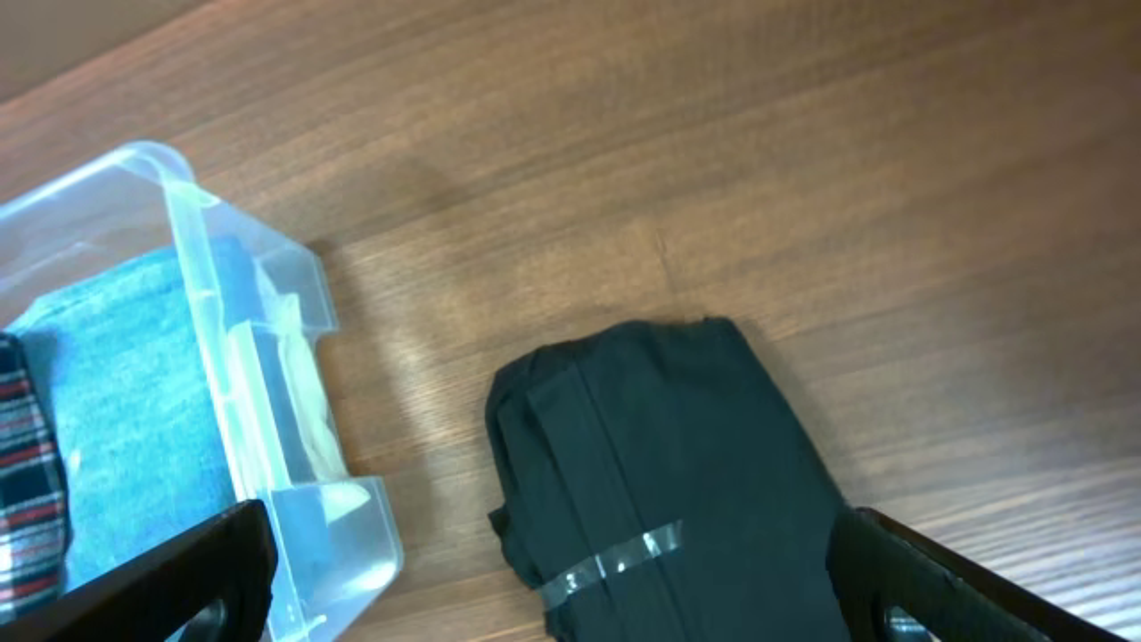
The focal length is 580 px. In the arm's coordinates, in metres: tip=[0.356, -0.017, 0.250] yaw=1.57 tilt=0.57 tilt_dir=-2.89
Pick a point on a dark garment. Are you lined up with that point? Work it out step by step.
Dark garment: pixel (648, 436)
Going straight down, the gripper lands at: (632, 434)
Gap right in the picture: about 0.009 m
Gap up in the picture: about -0.001 m
Picture right, in the arm's axes = (cos(yaw), sin(yaw)) = (cos(1.57), sin(1.57)) = (0.001, 1.000)
Picture up, in the arm's axes = (-sin(yaw), cos(yaw)) = (-1.000, 0.001)
Move = gap right * picture right + gap up * picture up = 0.009 * (0.001, 1.000) + (-0.001) * (-1.000, 0.001) = (0.001, 0.009) m
Goal = tip + move = (0.356, -0.017) + (0.001, 0.009) = (0.357, -0.008) m
Distance to move = sqrt(0.001^2 + 0.009^2) = 0.009 m
Lined up (within 0.02 m)? 0.009 < 0.02, so yes
